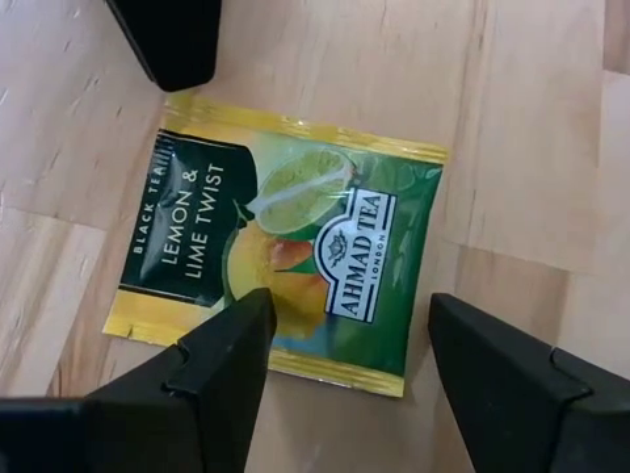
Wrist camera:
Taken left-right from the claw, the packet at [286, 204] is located 18 millimetres to the left.
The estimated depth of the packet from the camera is 107 millimetres.
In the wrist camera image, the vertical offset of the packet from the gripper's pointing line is 27 millimetres up.
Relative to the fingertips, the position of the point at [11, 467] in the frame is lower.
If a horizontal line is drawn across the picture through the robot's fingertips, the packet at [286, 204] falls above it.
